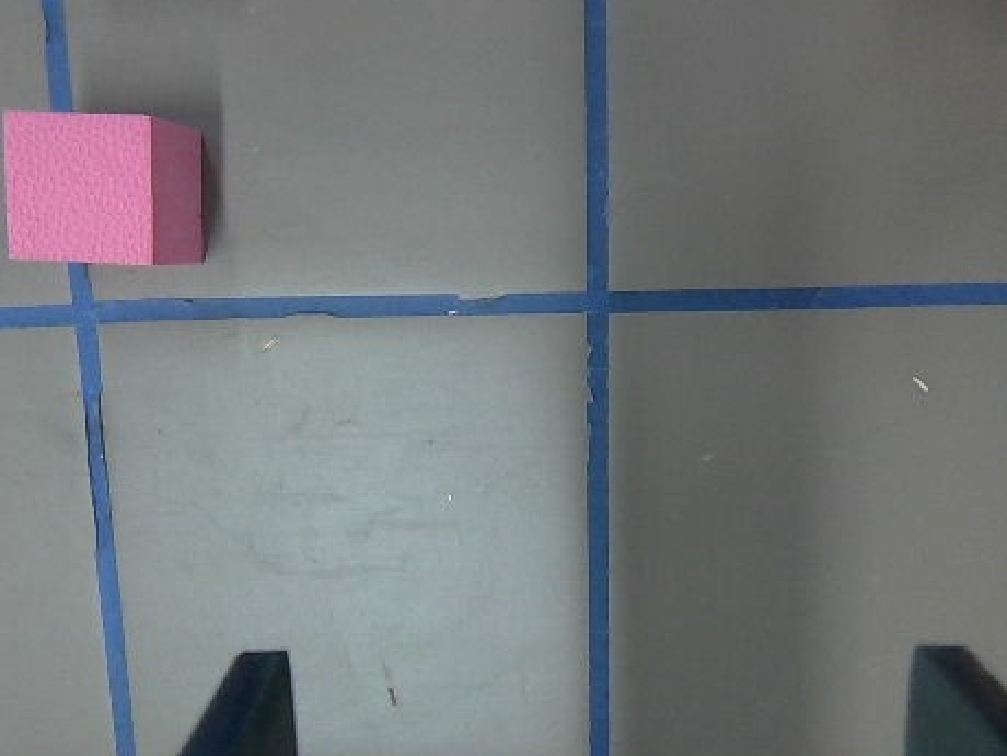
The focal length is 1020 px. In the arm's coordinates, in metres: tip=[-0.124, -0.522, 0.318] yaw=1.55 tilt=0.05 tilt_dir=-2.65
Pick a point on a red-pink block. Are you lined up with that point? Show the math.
Red-pink block: pixel (101, 182)
Going straight down, the gripper lands at: (582, 390)
Gap right in the image ≈ -0.191 m
Gap up in the image ≈ 0.094 m
Image right, in the arm's axes = (cos(yaw), sin(yaw)) = (cos(1.55), sin(1.55)) = (0.021, 1.000)
Image up, in the arm's axes = (-sin(yaw), cos(yaw)) = (-1.000, 0.021)
Move = gap right * image right + gap up * image up = -0.191 * (0.021, 1.000) + 0.094 * (-1.000, 0.021) = (-0.098, -0.189) m
Target = tip + move = (-0.124, -0.522) + (-0.098, -0.189) = (-0.222, -0.711) m
Distance to move = sqrt((-0.098)^2 + (-0.189)^2) = 0.213 m
Lined up (within 0.02 m)? 0.213 >= 0.02, so no
